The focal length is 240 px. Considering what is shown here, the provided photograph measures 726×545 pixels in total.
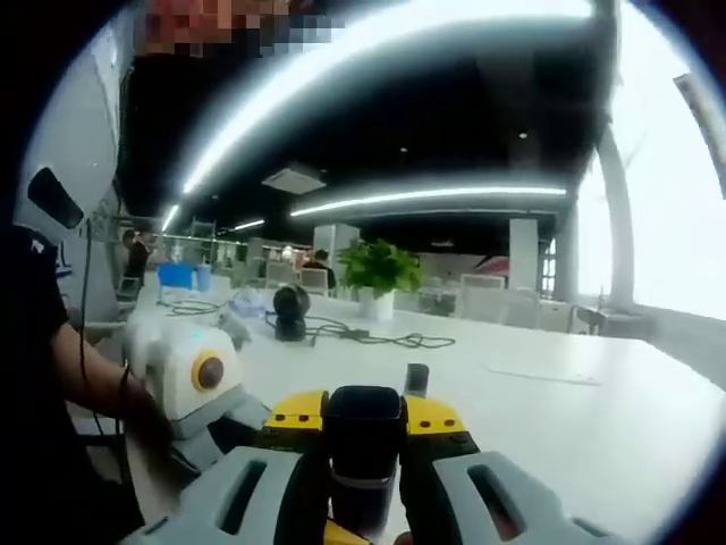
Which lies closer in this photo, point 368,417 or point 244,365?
point 368,417

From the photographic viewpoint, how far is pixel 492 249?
15.338 ft

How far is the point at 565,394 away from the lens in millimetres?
297

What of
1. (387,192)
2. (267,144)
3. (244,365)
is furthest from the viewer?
(387,192)

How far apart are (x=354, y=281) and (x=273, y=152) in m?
3.16

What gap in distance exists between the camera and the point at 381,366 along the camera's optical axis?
0.47m

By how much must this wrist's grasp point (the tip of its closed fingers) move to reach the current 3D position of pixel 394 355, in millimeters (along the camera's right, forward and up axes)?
(34, 413, -120)

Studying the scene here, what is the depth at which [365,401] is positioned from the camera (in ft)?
0.30

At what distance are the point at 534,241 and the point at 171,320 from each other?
17.993 feet

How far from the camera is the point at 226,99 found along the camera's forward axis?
168.9 cm

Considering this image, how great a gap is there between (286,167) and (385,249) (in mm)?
3216

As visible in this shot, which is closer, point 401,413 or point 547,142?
point 401,413

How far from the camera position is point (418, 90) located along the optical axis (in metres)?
1.78

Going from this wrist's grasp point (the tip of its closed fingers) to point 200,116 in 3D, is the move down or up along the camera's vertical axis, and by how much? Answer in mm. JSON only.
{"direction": "up", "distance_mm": 2064}

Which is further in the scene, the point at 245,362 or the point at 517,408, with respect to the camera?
the point at 245,362

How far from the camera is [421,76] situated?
1.59m

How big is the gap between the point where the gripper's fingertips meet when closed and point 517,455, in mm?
206

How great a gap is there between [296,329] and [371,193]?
4099mm

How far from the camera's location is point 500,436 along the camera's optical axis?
0.723 feet

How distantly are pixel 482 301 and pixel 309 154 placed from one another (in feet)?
10.29

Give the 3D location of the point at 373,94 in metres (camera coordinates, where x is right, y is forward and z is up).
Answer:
(-0.008, 1.912, 1.888)

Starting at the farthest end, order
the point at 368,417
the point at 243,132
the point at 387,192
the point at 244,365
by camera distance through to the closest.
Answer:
1. the point at 387,192
2. the point at 243,132
3. the point at 244,365
4. the point at 368,417

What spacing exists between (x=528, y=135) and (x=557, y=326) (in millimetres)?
2228

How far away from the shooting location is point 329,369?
1.394 feet

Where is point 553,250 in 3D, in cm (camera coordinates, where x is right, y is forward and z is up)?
(395.0, 423.7, 67.1)

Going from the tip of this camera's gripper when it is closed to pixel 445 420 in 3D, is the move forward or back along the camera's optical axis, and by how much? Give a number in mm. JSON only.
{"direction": "back", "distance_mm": 49}

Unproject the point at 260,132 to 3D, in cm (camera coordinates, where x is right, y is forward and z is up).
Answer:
(-149.6, 245.5, 194.5)
